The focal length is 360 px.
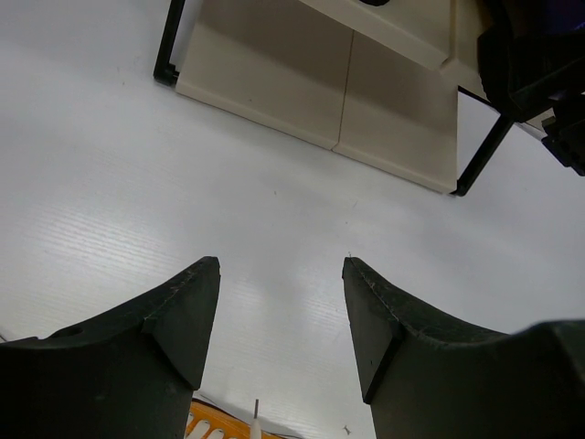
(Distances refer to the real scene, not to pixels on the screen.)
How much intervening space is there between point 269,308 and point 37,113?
34.5 centimetres

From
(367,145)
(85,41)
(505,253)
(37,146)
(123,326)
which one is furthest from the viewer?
(505,253)

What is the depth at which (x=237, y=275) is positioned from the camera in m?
0.443

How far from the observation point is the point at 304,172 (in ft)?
1.677

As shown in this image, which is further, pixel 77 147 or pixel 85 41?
pixel 85 41

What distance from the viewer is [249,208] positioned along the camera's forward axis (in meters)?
0.466

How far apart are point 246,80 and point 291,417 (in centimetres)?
43.0

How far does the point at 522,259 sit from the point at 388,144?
1.169 ft

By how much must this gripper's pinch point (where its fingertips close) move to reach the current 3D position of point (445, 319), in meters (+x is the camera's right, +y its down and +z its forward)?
(0.041, 0.006, -0.067)

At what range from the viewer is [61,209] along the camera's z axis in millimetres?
381

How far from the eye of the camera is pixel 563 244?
0.724 metres

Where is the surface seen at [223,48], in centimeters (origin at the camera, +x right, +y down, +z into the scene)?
(-9.3, -23.0, 46.4)

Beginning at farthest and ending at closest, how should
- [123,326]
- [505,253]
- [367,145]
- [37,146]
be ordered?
[505,253]
[367,145]
[37,146]
[123,326]

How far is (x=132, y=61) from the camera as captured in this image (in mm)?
443

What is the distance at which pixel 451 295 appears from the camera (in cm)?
57.3

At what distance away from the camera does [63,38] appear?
416 millimetres

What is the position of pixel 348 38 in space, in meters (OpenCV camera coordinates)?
(0.084, -0.292, 0.558)

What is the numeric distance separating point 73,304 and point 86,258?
0.048 m

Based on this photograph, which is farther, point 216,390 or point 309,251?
point 309,251

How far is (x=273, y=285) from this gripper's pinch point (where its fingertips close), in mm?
316

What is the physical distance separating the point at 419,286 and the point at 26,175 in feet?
1.734

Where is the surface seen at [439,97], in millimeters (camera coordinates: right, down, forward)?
(250, -220, 616)

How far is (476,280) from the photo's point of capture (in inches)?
23.73

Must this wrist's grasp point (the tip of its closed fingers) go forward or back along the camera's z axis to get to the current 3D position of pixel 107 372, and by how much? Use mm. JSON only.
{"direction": "back", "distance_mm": 87}

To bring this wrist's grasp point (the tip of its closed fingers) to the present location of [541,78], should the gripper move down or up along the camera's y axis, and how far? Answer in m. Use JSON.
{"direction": "up", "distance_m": 0.121}

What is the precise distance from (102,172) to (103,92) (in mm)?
100

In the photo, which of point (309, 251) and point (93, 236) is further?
point (309, 251)
